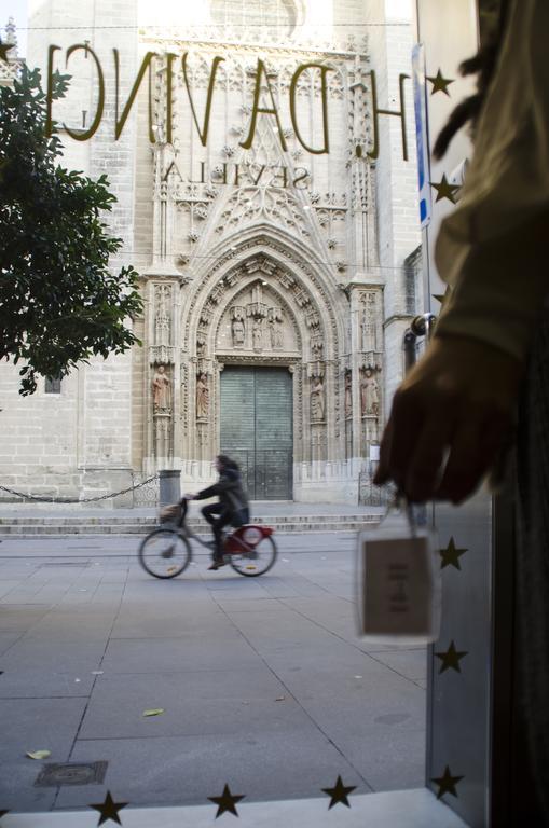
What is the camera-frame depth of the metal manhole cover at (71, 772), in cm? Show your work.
Edge pixels: (37, 776), (106, 773)
True span across the line of sight ≈ 23.2 cm
Apparent span = √((106 − 37)² + (776 − 773)²) = 69 px
Focal length ≈ 790 px
Depth = focal length × true span ÷ apparent span = 790 × 23.2 ÷ 69 = 265.6 cm
